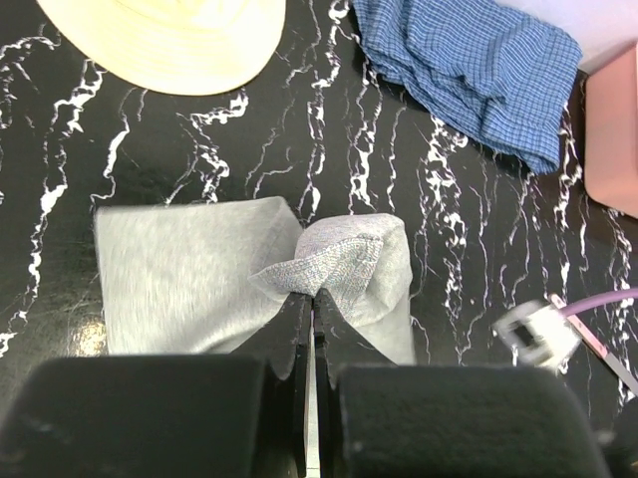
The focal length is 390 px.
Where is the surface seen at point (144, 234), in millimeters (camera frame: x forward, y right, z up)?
(354, -162, 7)

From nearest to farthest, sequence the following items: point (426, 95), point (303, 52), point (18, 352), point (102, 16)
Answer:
point (18, 352) < point (102, 16) < point (303, 52) < point (426, 95)

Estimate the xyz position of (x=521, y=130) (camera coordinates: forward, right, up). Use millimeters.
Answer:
(506, 265, 147)

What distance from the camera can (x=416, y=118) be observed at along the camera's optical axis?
485mm

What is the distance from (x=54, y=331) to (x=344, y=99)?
37.0cm

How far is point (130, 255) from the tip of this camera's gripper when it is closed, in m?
0.260

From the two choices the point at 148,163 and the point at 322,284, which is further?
the point at 148,163

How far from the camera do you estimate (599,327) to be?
534mm

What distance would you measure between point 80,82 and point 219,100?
12.6 centimetres

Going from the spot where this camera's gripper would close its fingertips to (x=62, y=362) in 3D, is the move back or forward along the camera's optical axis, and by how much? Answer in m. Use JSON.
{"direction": "back", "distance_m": 0.114}

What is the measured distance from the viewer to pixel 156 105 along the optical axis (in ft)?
1.231

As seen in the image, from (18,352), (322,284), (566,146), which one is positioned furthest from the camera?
(566,146)

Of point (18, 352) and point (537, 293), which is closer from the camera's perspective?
point (18, 352)

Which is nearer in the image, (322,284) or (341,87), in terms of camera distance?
(322,284)

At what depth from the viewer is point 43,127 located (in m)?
0.337

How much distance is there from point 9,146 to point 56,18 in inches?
5.05

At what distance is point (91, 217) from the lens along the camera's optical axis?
13.32 inches

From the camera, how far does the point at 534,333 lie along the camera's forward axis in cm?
28.2

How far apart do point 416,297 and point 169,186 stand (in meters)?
0.285

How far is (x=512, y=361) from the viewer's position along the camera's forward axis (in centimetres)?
47.0

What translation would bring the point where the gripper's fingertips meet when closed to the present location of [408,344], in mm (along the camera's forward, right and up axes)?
(269, 96, -90)

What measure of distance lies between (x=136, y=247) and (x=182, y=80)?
0.169 metres

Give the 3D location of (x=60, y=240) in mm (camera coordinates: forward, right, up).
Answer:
(327, -221, 2)

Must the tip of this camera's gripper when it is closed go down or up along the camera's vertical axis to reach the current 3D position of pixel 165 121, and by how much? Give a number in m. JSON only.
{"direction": "up", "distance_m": 0.137}

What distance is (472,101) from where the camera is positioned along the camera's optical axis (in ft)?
1.619

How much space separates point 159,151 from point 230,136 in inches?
2.81

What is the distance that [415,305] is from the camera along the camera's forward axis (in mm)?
436
